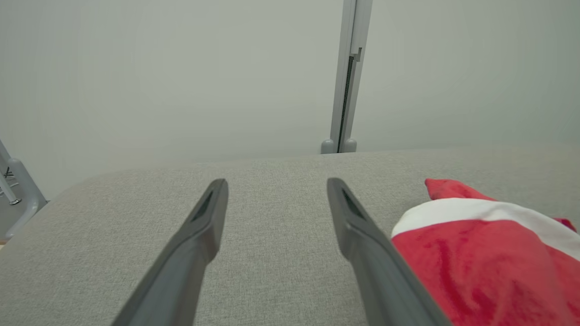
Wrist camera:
the garment seen at <492, 264> depth estimate: 16.3 cm.
the spot at <121, 20> distance from lens: 56.7 cm.
depth diff the spot at <549, 83> - the spot at <244, 63>: 11.6 cm.
